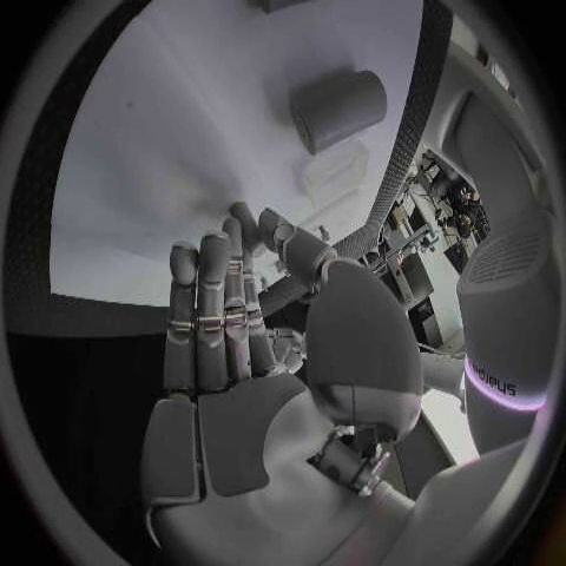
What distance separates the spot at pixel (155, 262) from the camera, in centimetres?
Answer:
13.4 centimetres
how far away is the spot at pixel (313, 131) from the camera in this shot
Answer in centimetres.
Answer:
7.5 centimetres
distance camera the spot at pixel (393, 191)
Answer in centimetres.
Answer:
26.2 centimetres
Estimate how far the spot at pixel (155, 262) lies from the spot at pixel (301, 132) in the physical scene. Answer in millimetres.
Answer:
163 millimetres
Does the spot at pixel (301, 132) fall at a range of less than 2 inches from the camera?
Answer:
no
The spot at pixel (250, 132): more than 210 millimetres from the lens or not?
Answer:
no
